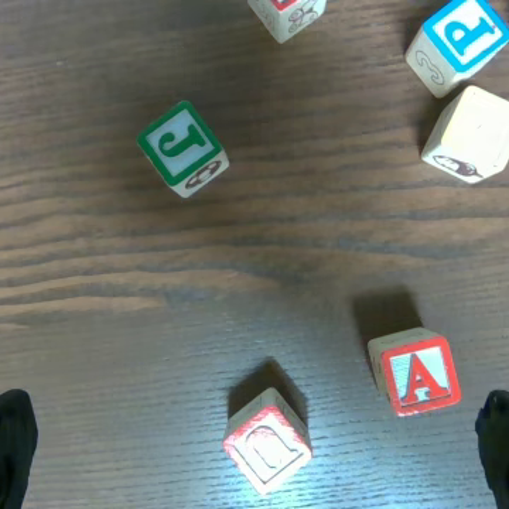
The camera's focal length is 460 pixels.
### In this image, is the block at x=178, y=142 narrower than 10 millimetres? Write 1 for yes and 0 for no.
0

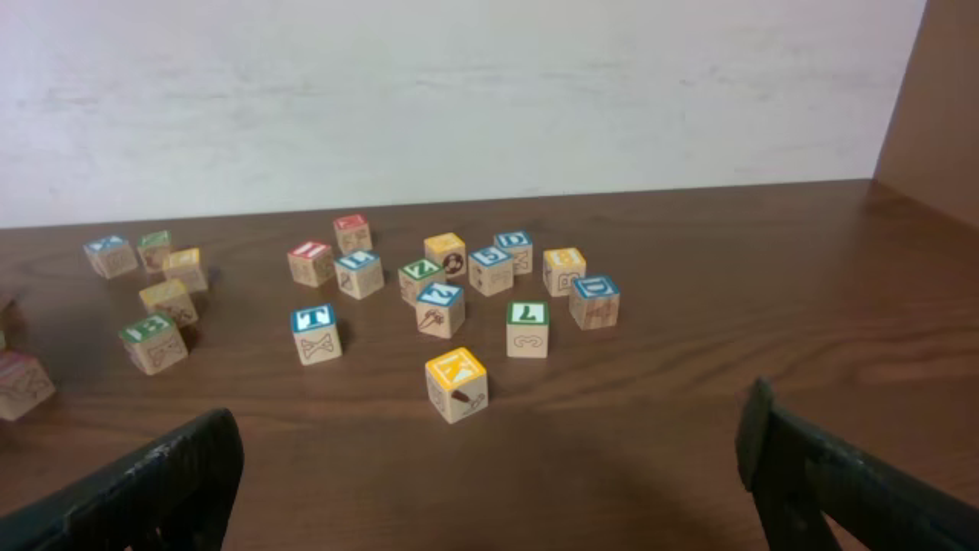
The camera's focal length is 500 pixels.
### In this image, is the cube at x=528, y=314 narrower than 41 millimetres? Write 1 for yes and 0 for no.
1

